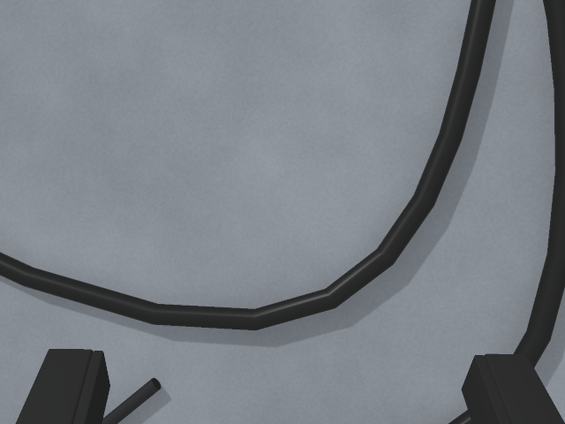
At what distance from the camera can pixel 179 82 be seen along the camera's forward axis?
165mm

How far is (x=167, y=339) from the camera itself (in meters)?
0.170

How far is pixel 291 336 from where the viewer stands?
0.165m

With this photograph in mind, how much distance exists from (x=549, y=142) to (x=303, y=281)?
0.245 ft

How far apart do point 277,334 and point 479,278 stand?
0.188ft

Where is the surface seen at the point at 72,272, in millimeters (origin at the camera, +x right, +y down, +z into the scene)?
(-62, 18, 171)

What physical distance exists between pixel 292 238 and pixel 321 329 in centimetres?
2.7

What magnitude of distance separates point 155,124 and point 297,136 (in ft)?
0.134

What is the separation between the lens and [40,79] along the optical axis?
169mm

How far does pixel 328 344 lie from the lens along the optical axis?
0.164 metres

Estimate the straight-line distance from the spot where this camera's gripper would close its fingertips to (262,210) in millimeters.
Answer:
54

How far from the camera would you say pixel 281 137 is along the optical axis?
16.3 cm

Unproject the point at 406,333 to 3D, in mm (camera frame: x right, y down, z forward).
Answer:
(34, 33, 162)

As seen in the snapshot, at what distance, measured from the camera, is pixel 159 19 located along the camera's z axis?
0.539 ft

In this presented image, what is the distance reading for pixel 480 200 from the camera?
0.158m

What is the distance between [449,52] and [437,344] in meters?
0.079

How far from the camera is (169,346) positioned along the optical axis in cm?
17.0

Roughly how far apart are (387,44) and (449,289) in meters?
0.068

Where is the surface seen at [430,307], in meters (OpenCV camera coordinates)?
(0.040, 0.026, 0.161)
